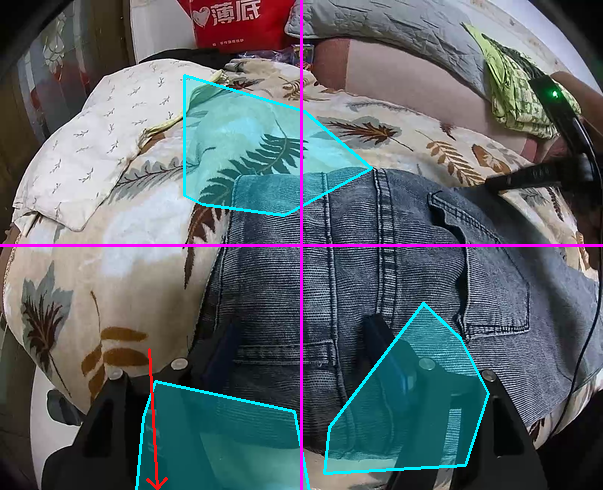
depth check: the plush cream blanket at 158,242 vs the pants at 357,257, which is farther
The plush cream blanket.

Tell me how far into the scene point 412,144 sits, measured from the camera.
30 cm.

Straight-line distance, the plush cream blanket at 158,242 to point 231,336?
11 cm.

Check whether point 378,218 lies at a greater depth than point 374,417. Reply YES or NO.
YES.

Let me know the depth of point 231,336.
9 cm.

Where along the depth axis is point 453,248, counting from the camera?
12 cm.

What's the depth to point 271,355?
10 cm.

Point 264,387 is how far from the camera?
9 cm.

